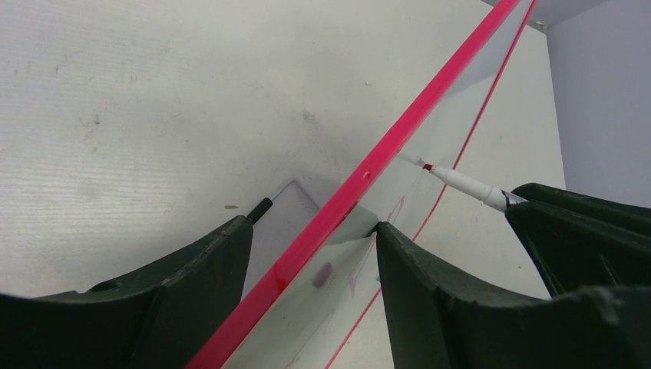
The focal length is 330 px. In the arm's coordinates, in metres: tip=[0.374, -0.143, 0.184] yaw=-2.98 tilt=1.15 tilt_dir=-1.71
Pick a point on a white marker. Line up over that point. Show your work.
White marker: at (494, 196)
Spot straight below the gripper: (312, 226)
Offset right in the picture: about 0.072 m
Offset up in the picture: about 0.015 m
Picture right, in the arm's axes = (cos(yaw), sin(yaw)) = (cos(-2.98), sin(-2.98)) = (-0.987, -0.161)
Picture up, in the arm's axes = (-sin(yaw), cos(yaw)) = (0.161, -0.987)
Move = offset right * picture right + offset up * picture up = 0.072 * (-0.987, -0.161) + 0.015 * (0.161, -0.987) = (-0.069, -0.026) m
Target = tip + move = (0.374, -0.143) + (-0.069, -0.026) = (0.305, -0.169) m
Distance to move = sqrt((-0.069)^2 + (-0.026)^2) = 0.074 m
Already lined up (within 0.02 m)? 0.074 >= 0.02, so no
